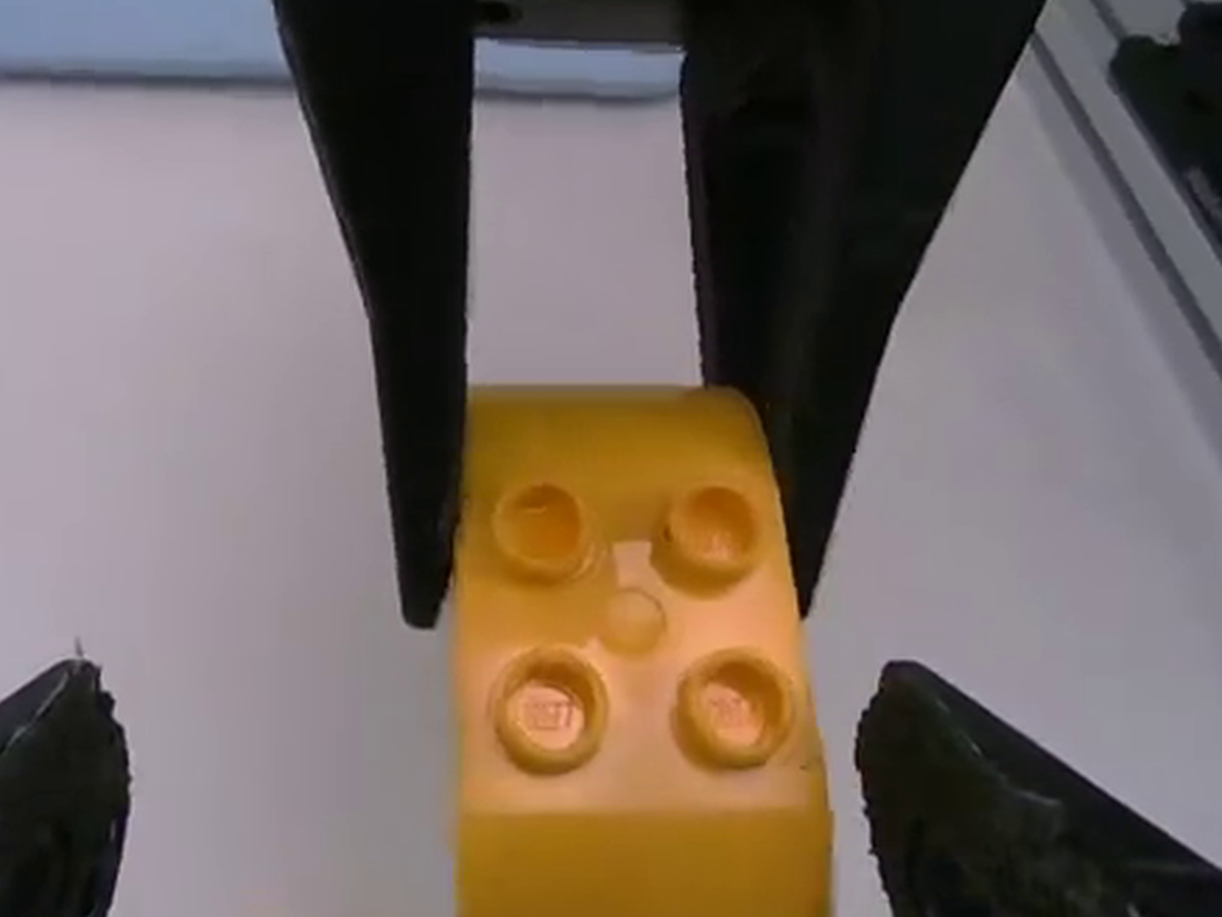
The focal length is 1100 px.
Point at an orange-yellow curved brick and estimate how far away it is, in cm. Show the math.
Position in the image: (641, 773)
Edge pixels: (457, 690), (809, 690)
Size in the image = 809 - 457 = 352 px
Physical size ≈ 3.1 cm
Distance = focal length * physical size / size in the image = 1100 * 3.1 / 352 = 9.7 cm
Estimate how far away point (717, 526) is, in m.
0.103
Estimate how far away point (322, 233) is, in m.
0.403
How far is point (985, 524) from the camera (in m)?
0.330
